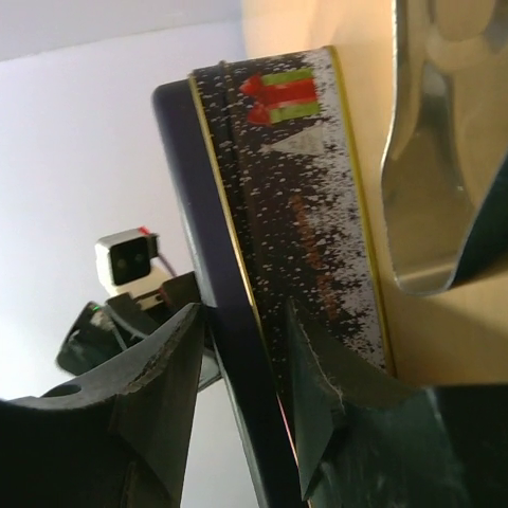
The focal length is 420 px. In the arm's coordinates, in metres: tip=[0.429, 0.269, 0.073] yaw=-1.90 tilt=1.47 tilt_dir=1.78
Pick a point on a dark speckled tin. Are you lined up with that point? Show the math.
Dark speckled tin: at (278, 137)
Spot straight below the gripper: (243, 311)
Error right in the picture ≈ -0.064 m, after correcting for the viewing angle (in raw pixels, the point is right of the landing spot)
Error up in the picture ≈ -0.001 m
Picture right, in the arm's axes = (cos(yaw), sin(yaw)) = (cos(-1.90), sin(-1.90)) = (-0.323, -0.946)
Picture up, in the arm's axes = (-sin(yaw), cos(yaw)) = (0.946, -0.323)
Move = error right × picture right + error up × picture up = -0.064 × (-0.323, -0.946) + (-0.001) × (0.946, -0.323) = (0.020, 0.061) m
New position = tip + move = (0.429, 0.269) + (0.020, 0.061) = (0.449, 0.330) m
Distance to move = √(0.020² + 0.061²) = 0.064 m
Lined up (within 0.02 m)? 0.064 ≥ 0.02, so no
